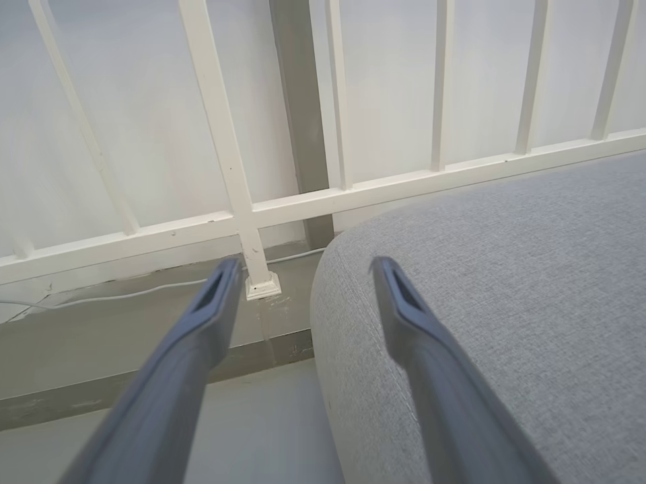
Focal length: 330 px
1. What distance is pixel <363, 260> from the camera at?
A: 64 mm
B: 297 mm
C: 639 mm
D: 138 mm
B
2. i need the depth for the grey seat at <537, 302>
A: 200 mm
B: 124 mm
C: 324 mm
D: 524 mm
A
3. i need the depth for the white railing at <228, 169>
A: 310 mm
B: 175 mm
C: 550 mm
C
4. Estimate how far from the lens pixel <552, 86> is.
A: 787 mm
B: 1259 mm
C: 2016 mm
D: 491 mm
A
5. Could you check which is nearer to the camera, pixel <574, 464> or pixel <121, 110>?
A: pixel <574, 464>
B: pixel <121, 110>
A
